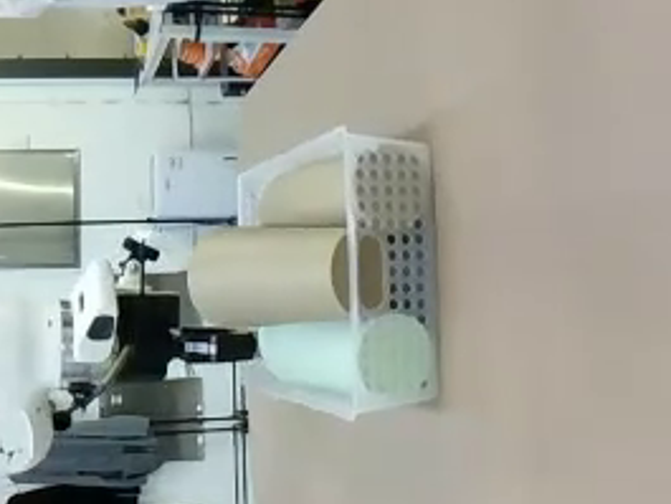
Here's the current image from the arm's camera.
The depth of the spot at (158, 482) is 421.7 cm.
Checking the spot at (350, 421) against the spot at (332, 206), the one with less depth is the spot at (332, 206).
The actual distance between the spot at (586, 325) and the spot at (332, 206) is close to 24.7 cm.
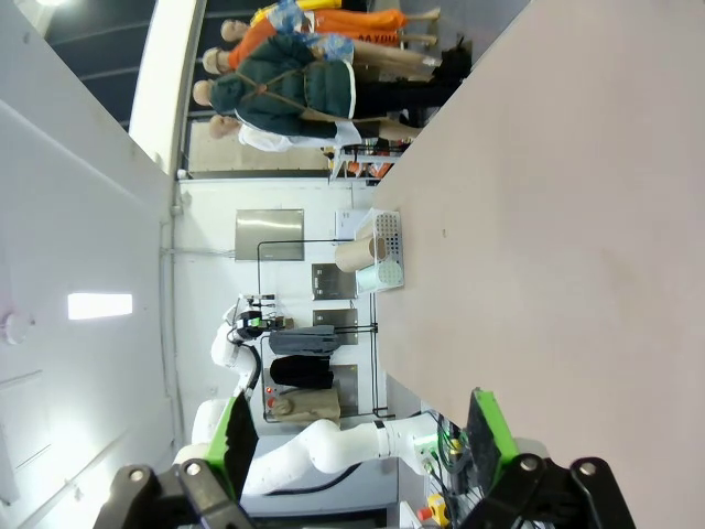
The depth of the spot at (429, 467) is 106.3 cm.
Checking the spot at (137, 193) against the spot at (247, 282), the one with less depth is the spot at (137, 193).
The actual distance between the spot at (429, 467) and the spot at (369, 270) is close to 59.5 cm.
